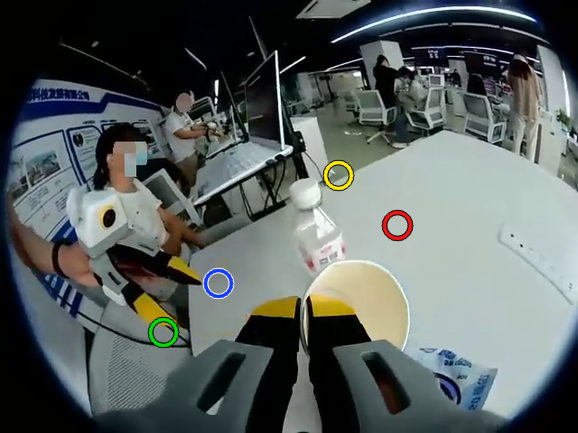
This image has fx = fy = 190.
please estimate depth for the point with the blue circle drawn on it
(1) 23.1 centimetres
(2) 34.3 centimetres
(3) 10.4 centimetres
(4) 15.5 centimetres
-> (2) 34.3 centimetres
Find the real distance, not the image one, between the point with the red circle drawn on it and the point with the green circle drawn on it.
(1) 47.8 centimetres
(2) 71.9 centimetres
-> (1) 47.8 centimetres
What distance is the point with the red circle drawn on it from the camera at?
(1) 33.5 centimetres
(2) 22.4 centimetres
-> (1) 33.5 centimetres
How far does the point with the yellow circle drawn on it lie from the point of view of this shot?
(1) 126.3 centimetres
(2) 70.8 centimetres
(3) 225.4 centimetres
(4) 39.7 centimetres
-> (3) 225.4 centimetres
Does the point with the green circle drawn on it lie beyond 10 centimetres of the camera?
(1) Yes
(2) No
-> (1) Yes
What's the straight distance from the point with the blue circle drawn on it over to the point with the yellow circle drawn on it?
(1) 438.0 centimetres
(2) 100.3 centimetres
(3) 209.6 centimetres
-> (3) 209.6 centimetres
